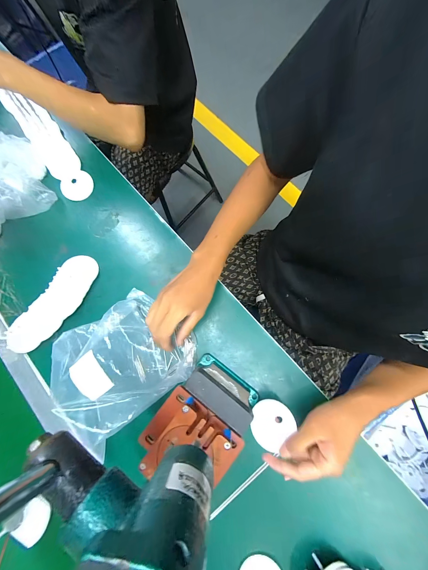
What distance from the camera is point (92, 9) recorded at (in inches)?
12.93

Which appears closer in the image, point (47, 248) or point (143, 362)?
point (143, 362)

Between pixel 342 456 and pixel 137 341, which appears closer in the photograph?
pixel 342 456

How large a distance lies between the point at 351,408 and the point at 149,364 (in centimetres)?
29.8

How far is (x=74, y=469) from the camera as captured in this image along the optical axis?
12.4 cm

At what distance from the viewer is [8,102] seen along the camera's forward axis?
1.556 feet

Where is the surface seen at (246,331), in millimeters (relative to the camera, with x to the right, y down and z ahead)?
(58, 83, 366)

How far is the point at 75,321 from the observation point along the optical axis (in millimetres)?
363

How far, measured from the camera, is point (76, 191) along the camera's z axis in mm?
434

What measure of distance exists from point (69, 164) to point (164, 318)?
0.400m

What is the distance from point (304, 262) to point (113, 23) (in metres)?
0.473

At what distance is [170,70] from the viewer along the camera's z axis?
0.496 m

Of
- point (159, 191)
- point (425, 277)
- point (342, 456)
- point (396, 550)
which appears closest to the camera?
point (425, 277)

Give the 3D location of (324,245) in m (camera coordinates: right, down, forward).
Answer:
(0.151, -0.051, 0.289)

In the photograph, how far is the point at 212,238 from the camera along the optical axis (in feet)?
1.146

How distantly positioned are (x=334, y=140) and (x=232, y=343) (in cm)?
29.7

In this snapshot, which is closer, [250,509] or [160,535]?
[160,535]

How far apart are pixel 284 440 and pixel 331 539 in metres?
0.176

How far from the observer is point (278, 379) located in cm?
33.8

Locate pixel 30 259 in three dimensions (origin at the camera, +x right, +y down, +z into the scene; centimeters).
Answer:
(-34.8, -4.6, 40.8)

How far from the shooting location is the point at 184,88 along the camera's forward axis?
0.555 metres

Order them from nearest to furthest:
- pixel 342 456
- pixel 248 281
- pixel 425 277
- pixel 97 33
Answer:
1. pixel 425 277
2. pixel 342 456
3. pixel 97 33
4. pixel 248 281

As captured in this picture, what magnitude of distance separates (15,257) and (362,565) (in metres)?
0.736
